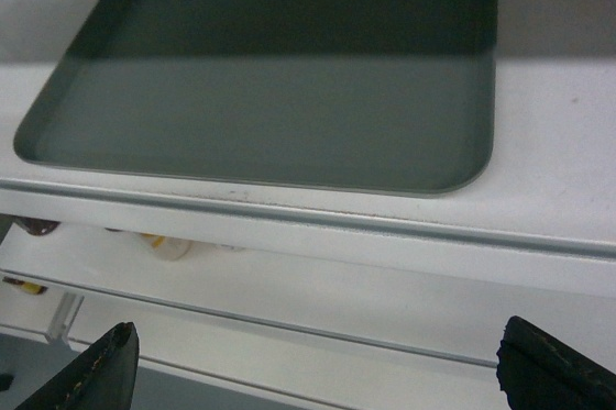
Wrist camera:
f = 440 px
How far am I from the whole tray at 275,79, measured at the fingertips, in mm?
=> 277 millimeters
